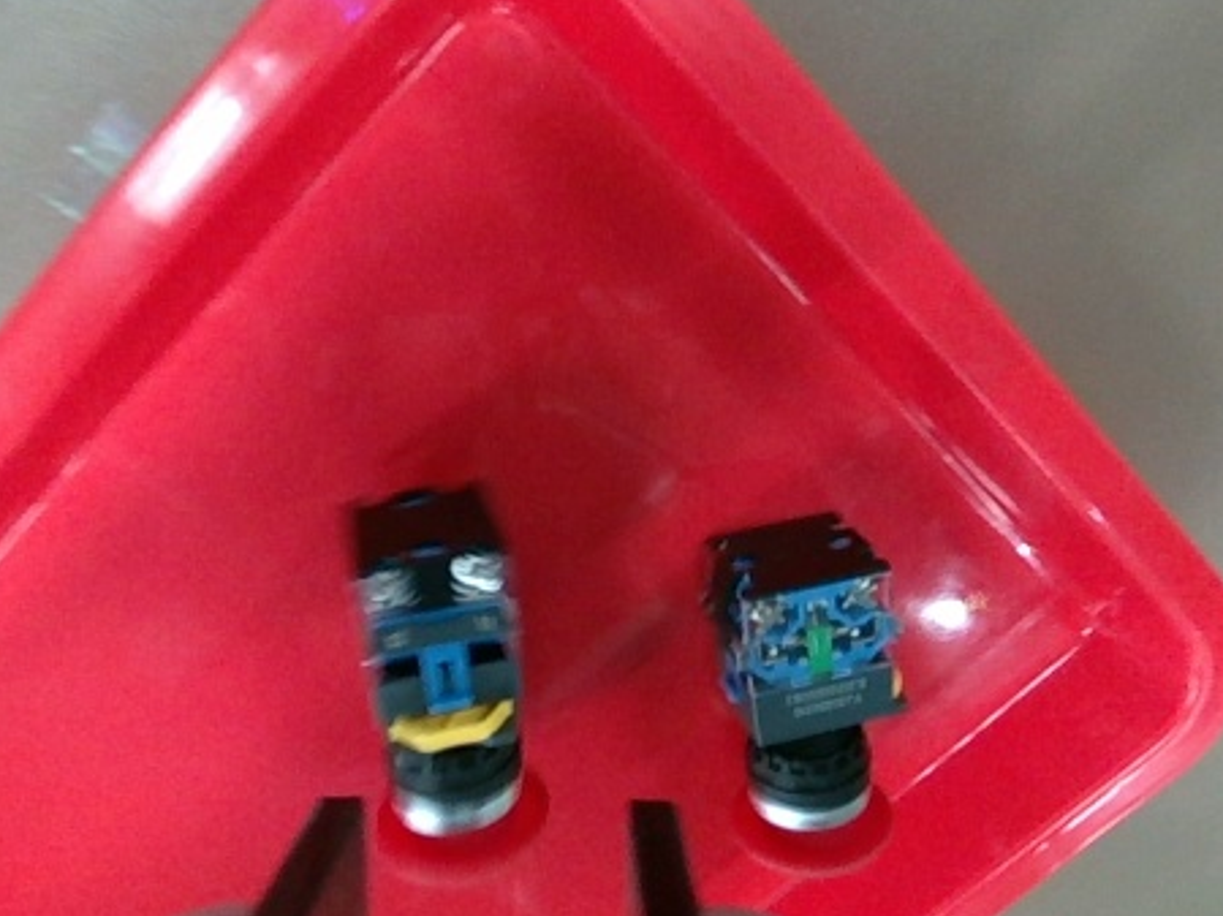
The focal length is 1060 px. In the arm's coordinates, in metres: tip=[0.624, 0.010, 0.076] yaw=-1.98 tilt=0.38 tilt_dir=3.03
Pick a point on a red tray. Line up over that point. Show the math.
Red tray: at (175, 479)
Spot straight below the gripper: (479, 696)
Offset right in the image ≈ -0.059 m
Offset up in the image ≈ 0.031 m
Image right, in the arm's axes = (cos(yaw), sin(yaw)) = (cos(-1.98), sin(-1.98)) = (-0.398, -0.917)
Image up, in the arm's axes = (-sin(yaw), cos(yaw)) = (0.917, -0.398)
Move = offset right × image right + offset up × image up = -0.059 × (-0.398, -0.917) + 0.031 × (0.917, -0.398) = (0.052, 0.042) m
Target = tip + move = (0.624, 0.010) + (0.052, 0.042) = (0.676, 0.052) m
Length of the move = √(0.052² + 0.042²) = 0.067 m
Lined up before moving (within 0.02 m)? 0.067 ≥ 0.02, so no
